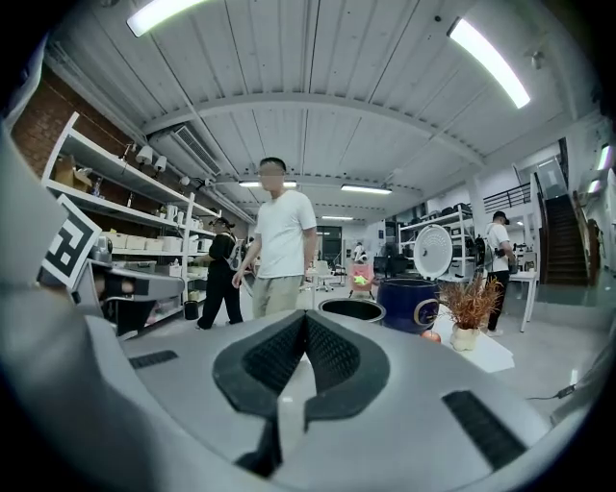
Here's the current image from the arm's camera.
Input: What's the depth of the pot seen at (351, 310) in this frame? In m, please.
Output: Roughly 0.531 meters.
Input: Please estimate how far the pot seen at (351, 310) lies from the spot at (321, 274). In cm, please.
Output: Straight line: 401.1 centimeters.
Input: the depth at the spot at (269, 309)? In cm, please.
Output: It's about 87.2 centimeters away.
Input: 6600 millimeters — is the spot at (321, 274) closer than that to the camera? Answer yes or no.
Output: yes
